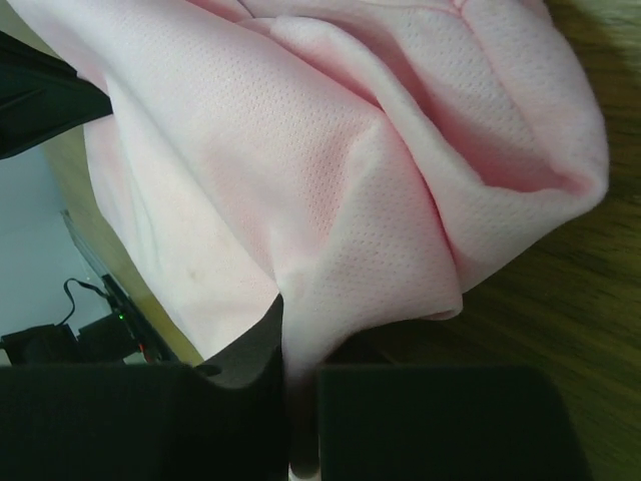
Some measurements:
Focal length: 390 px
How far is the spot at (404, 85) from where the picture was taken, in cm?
8.6cm or so.
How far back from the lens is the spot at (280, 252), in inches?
Close to 4.8in.
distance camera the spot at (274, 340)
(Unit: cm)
9.3cm or so.
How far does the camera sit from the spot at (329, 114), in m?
About 0.090m from the camera.
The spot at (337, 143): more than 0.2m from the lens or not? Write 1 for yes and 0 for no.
0
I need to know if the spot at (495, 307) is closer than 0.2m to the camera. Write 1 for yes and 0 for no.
1
